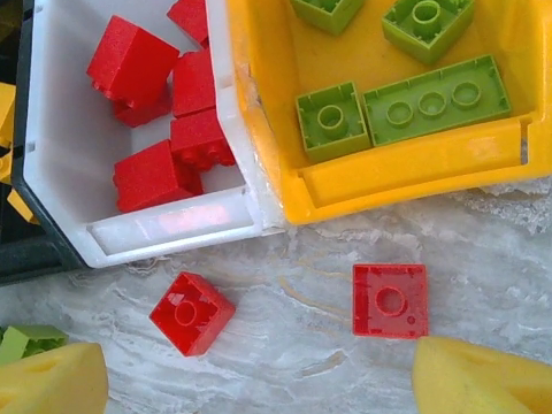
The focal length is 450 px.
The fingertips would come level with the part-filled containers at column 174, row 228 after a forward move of 13.4 centimetres.
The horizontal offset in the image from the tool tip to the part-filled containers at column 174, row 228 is 4.2 centimetres to the left.
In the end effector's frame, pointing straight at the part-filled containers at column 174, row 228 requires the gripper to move down.
